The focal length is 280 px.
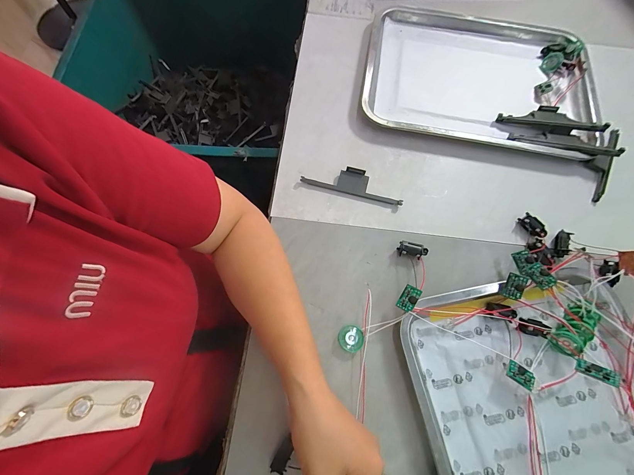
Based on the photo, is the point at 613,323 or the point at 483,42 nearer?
the point at 613,323

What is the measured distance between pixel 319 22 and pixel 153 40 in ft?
1.89

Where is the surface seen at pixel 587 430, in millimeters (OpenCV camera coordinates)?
(284, 203, 298)

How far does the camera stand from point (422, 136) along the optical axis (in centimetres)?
41.3

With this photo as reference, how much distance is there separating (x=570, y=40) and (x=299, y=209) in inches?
22.17

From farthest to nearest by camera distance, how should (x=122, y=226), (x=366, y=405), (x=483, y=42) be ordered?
(x=483, y=42) → (x=366, y=405) → (x=122, y=226)

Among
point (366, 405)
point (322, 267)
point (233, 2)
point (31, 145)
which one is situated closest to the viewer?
point (31, 145)

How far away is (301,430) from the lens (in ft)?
0.73

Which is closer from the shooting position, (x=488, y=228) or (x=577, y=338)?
(x=577, y=338)

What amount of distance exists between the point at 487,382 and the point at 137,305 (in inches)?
13.82

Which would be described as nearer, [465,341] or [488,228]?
[465,341]

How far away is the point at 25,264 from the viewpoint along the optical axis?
0.15 m

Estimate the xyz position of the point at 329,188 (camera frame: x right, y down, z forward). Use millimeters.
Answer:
(17, -67, 385)

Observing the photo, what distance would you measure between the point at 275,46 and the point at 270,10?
7.5 centimetres

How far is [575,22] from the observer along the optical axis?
2.111ft

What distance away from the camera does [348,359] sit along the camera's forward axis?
12.46 inches

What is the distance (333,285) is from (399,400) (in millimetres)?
142

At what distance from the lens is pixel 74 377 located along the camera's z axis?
175 millimetres

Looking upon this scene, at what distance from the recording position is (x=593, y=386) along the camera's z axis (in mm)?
313

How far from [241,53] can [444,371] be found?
891 mm

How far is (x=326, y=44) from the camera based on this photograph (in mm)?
479

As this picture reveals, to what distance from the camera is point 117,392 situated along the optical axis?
201 mm

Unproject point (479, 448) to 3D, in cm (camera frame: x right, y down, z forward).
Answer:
(16.6, 21.7, 28.9)
